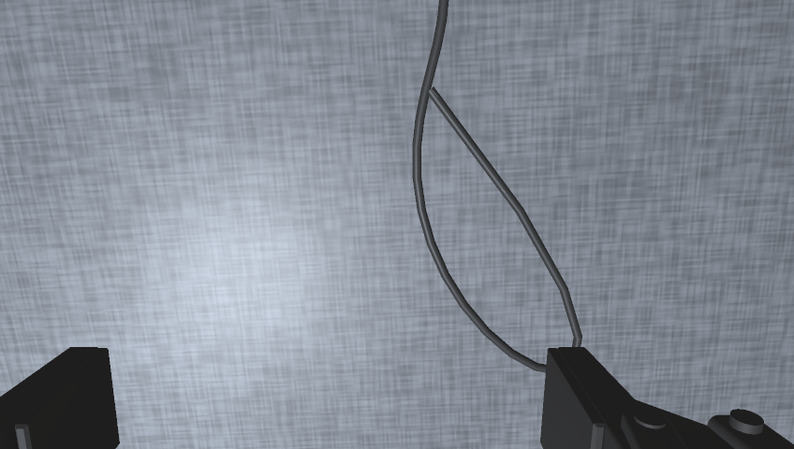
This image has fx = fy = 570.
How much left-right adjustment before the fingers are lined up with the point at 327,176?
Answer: My estimate is 1.1 cm left.
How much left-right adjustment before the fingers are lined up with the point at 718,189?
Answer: My estimate is 13.9 cm right.
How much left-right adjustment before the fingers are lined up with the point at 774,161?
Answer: My estimate is 15.8 cm right.
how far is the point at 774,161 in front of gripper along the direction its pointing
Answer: Around 10.4 cm forward.
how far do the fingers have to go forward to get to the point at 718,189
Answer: The point at 718,189: 10.5 cm.
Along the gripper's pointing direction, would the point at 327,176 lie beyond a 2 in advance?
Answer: yes
